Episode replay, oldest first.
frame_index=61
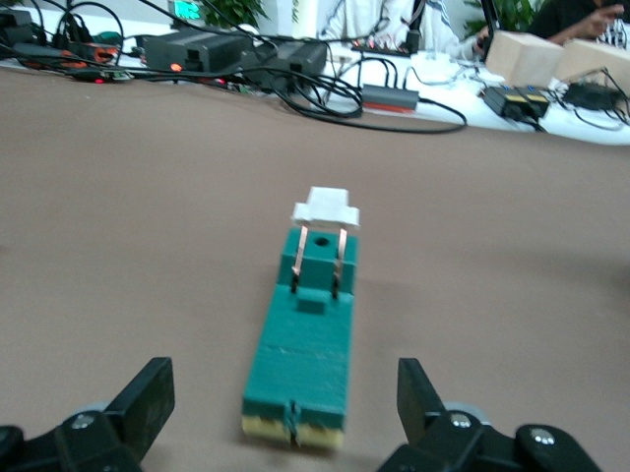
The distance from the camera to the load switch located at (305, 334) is 18.2cm.
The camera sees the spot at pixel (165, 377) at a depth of 14.3cm.
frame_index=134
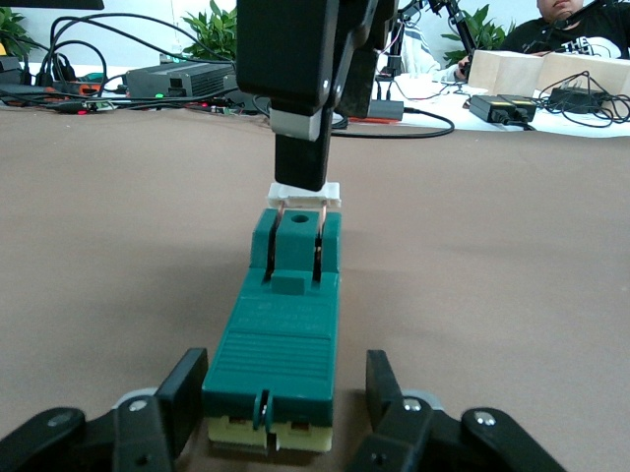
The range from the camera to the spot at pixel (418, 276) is 23.2cm.
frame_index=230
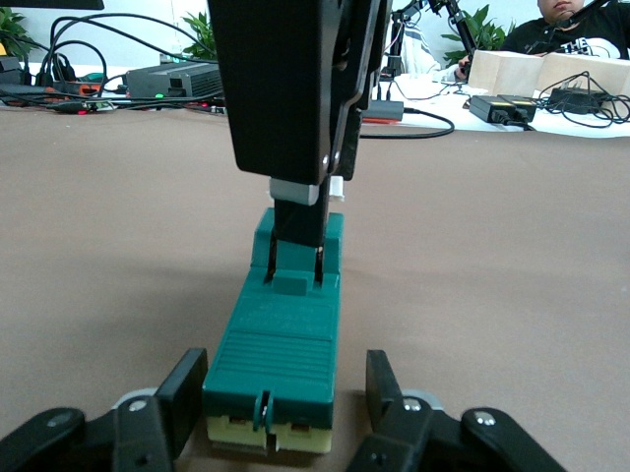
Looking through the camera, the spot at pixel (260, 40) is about 11.2cm away.
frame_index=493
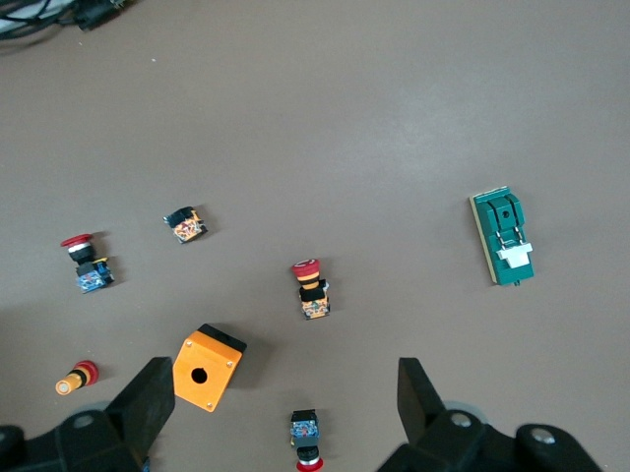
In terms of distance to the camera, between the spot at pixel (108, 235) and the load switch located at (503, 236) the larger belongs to the spot at pixel (108, 235).
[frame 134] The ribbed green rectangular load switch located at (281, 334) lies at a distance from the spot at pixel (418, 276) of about 11.6cm.
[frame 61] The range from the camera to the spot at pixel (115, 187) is 33.8cm.
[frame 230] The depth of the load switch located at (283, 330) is 14.7cm.
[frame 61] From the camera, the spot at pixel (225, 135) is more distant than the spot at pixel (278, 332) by 28.1cm.
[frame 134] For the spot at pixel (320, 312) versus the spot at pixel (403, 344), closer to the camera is the spot at pixel (320, 312).
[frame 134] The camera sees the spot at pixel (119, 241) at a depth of 25.9cm.
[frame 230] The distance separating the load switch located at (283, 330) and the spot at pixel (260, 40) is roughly 10.0cm.
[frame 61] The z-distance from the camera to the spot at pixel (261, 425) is 16.2cm.
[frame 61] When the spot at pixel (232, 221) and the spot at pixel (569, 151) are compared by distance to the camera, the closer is the spot at pixel (232, 221).
